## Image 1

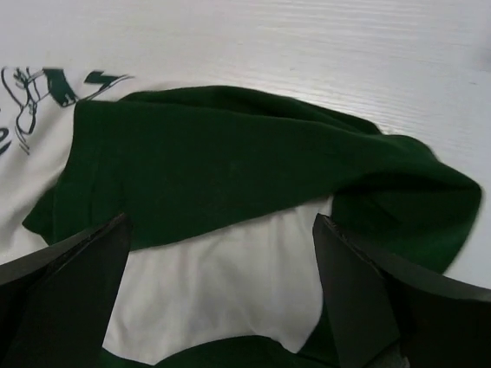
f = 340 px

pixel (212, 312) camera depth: 0.24 m
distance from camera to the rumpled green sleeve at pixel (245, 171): 0.22 m
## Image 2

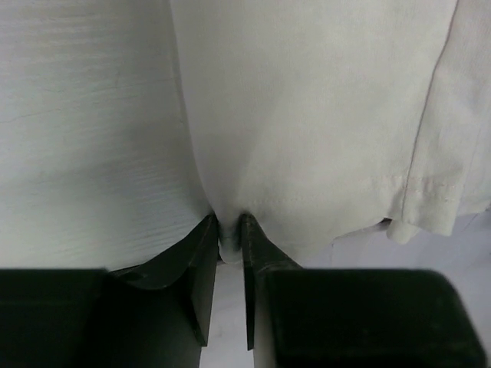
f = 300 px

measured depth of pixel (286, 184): 0.14 m
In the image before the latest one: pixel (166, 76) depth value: 0.26 m
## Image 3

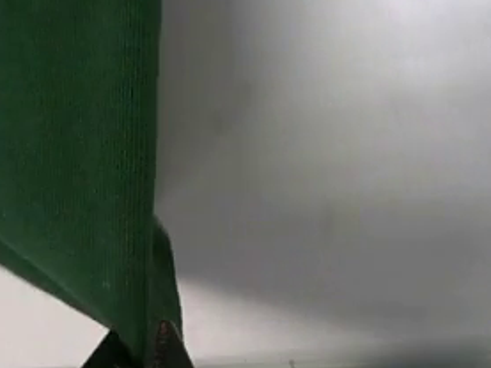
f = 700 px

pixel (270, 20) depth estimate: 0.23 m
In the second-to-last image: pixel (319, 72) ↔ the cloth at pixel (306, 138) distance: 0.03 m
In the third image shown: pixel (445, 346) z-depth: 0.26 m
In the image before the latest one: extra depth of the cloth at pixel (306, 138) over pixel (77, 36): 0.04 m
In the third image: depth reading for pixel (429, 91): 0.23 m
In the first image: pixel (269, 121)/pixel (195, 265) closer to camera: pixel (269, 121)
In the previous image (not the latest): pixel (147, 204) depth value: 0.13 m
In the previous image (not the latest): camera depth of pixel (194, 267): 0.08 m
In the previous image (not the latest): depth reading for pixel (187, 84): 0.10 m
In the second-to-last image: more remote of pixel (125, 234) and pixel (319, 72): pixel (125, 234)
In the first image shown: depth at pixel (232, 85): 0.25 m
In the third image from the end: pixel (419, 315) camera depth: 0.07 m
